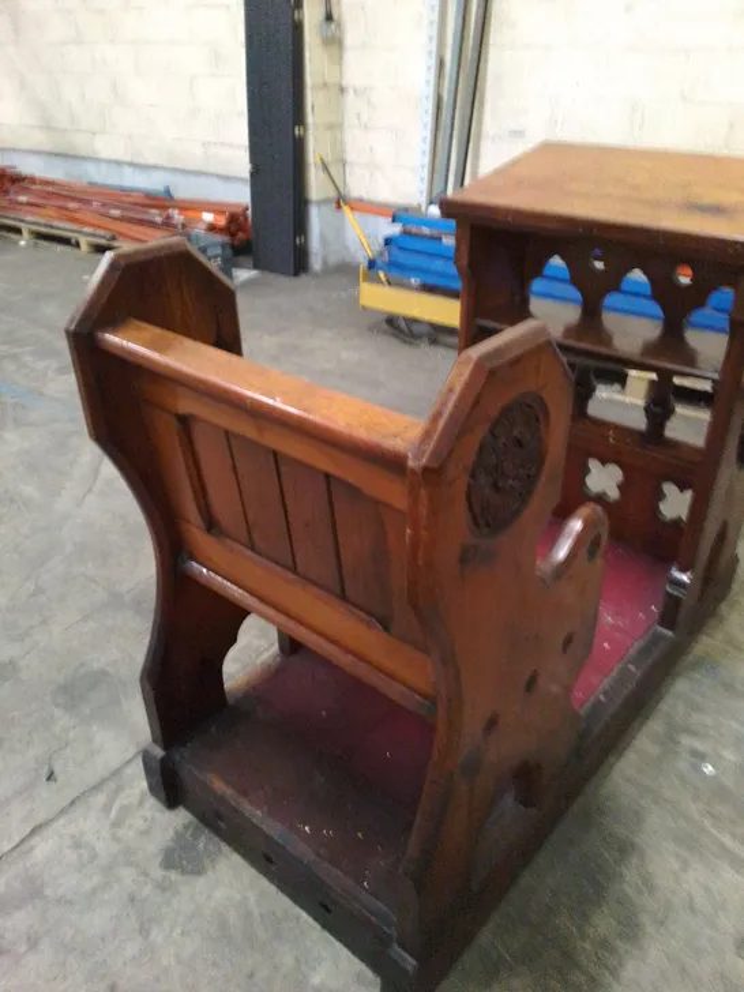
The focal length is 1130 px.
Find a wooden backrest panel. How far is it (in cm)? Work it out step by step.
Position in the image: (281, 488)
Edge pixels: (126, 322), (431, 695)
Size in the image = √((431 - 126)² + (695 - 322)²) = 482 px
Actual size ≈ 67.8 cm
Distance = focal length · actual size / size in the image = 1130 · 67.8 / 482 = 159.0 cm
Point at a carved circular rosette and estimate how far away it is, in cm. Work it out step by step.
Position in the image: (507, 465)
Edge pixels: (481, 536), (533, 393)
Size in the image = √((533 - 481)² + (536 - 393)²) = 152 px
Actual size ≈ 19.2 cm
Distance = focal length · actual size / size in the image = 1130 · 19.2 / 152 = 142.7 cm
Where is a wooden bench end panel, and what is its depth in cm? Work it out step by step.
Position in the image: (495, 596)
Edge pixels: (429, 923), (519, 326)
Size in the image = √((519 - 429)² + (923 - 326)²) = 604 px
Actual size ≈ 81.5 cm
Distance = focal length · actual size / size in the image = 1130 · 81.5 / 604 = 152.5 cm
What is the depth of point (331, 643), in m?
1.71
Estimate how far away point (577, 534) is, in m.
1.71
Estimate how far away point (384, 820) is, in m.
1.94
